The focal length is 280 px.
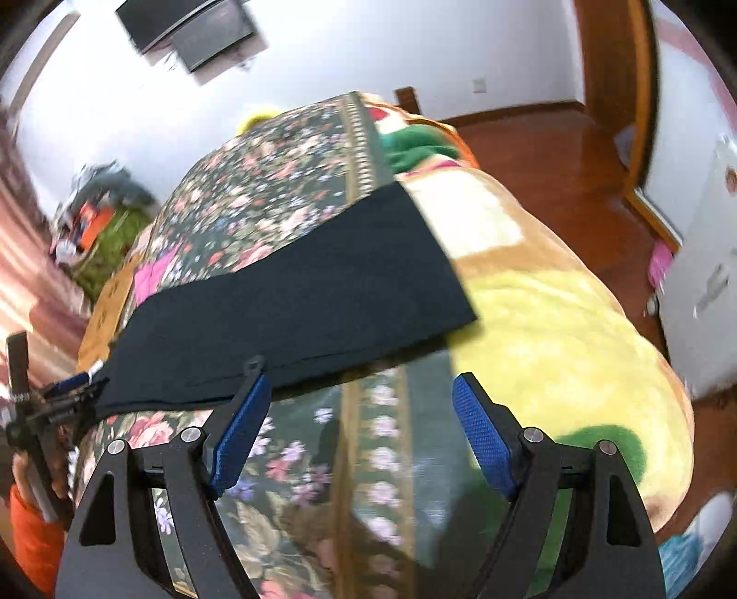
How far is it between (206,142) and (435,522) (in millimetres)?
1818

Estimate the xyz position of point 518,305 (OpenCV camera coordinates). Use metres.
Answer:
(0.101, 0.000, 0.161)

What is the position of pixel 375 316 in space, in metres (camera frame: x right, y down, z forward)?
(0.010, 0.007, 0.181)

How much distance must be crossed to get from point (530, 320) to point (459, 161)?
26.9 centimetres

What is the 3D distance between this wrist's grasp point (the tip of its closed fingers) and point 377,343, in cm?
4.0

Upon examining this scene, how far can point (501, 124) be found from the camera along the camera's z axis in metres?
1.36

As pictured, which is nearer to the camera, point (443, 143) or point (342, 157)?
point (443, 143)

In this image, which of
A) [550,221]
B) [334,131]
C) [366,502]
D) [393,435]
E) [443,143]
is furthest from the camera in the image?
[550,221]

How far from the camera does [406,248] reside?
8.30 inches

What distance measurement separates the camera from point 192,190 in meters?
0.70

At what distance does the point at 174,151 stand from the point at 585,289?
189.9cm

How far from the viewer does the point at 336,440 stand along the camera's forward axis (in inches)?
5.56

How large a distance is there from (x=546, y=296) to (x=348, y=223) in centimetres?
18.2

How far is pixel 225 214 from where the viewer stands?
44.7 cm

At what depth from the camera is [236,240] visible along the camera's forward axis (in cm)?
40.8

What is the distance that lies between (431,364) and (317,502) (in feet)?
0.32

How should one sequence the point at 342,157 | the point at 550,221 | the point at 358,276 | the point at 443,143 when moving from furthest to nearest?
the point at 550,221 > the point at 342,157 > the point at 443,143 > the point at 358,276

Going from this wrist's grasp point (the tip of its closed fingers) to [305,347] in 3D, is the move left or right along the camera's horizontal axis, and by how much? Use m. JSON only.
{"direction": "left", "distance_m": 0.037}

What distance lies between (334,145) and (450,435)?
52.8 cm

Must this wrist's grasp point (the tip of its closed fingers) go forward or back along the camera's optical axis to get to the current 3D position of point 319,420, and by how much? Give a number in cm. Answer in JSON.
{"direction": "forward", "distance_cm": 2.4}

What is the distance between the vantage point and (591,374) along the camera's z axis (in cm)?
11.3

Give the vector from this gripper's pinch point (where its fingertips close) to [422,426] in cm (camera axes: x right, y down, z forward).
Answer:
(3.0, 2.4, 0.3)

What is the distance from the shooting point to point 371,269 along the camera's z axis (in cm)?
21.0

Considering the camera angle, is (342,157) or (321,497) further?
(342,157)

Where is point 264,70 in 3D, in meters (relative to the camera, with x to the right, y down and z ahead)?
(-0.492, -1.211, 1.029)

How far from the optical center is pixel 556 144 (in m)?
1.13

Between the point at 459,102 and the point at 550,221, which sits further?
the point at 459,102
